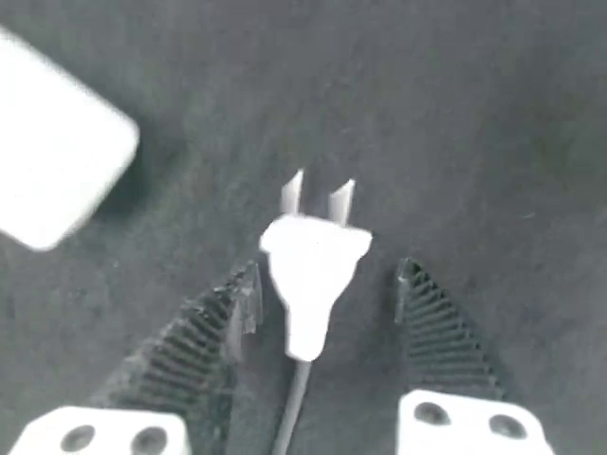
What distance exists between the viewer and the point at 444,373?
0.291ft

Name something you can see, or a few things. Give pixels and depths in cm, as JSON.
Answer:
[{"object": "white socket block", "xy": [57, 171], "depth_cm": 9.1}, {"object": "white two-prong plug", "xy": [313, 266], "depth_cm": 11.0}]

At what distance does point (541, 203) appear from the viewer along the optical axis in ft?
0.418

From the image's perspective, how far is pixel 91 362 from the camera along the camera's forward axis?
0.121 meters

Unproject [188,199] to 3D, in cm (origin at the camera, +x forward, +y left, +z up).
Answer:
(11.2, 2.9, 0.6)

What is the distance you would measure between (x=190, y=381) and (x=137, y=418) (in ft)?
0.045

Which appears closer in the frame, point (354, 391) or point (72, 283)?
point (72, 283)

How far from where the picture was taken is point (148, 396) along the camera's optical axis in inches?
3.20

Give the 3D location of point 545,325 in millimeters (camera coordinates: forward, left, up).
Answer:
(141, -81, -34)

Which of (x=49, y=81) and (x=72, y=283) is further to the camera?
(x=72, y=283)

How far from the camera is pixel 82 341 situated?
0.119 metres

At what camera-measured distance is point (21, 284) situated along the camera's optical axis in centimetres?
11.2

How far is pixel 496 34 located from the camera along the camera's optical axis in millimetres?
111

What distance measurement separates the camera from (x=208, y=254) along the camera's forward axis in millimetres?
117

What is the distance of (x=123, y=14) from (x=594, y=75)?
0.123 metres

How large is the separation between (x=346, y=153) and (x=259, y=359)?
66 millimetres

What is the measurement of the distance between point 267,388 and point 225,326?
4.3 cm

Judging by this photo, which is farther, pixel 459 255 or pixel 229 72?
pixel 459 255
